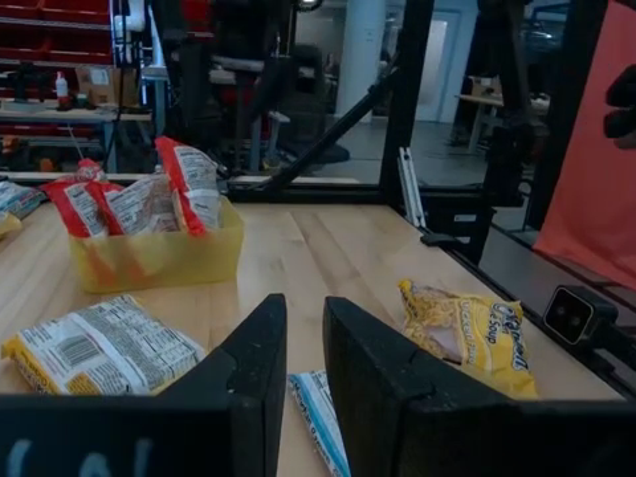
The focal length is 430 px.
Input: does the gripper need to shift left to line up with the yellow plastic tray located at (159, 255)
Yes or no?
Output: Yes.
Input: How far does the hand have to reach forward to get level with the yellow plastic tray located at (159, 255) in millimetres? A rough figure will do. Digits only.
Output: 322
